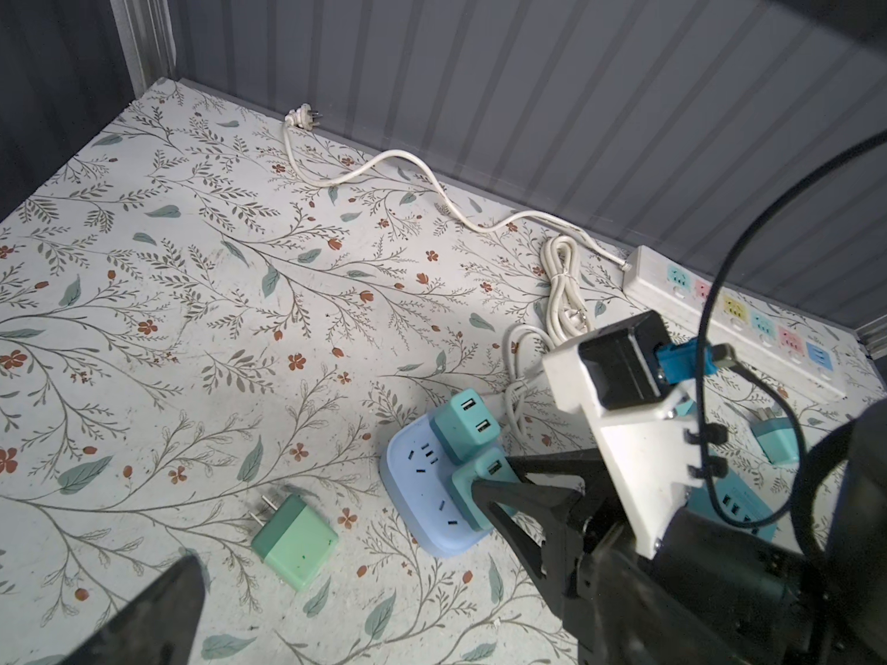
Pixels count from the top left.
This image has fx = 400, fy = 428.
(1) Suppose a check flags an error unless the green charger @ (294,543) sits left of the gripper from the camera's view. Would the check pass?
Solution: Yes.
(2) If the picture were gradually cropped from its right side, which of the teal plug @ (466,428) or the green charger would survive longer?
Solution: The green charger.
